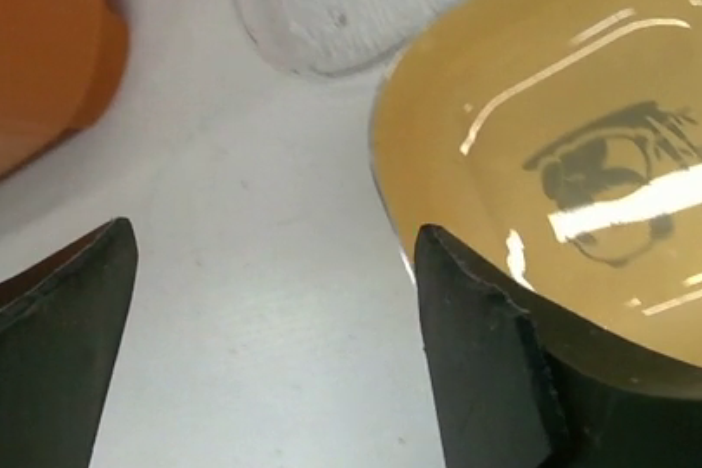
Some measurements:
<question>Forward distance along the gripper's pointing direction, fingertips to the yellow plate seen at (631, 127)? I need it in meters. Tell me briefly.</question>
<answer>About 0.077 m along the axis.</answer>
